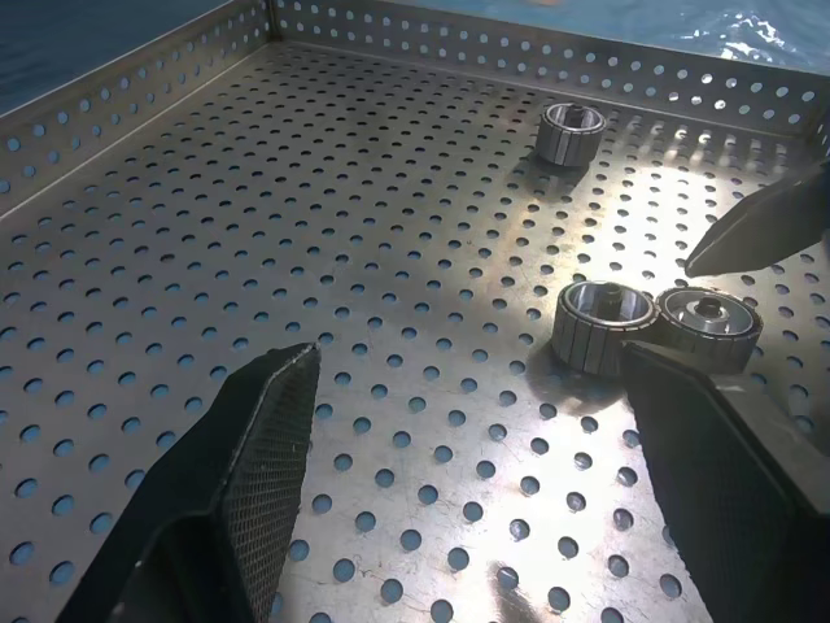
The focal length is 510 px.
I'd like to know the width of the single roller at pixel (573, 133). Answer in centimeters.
3.5 cm
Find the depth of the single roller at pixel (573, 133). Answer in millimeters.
276 mm
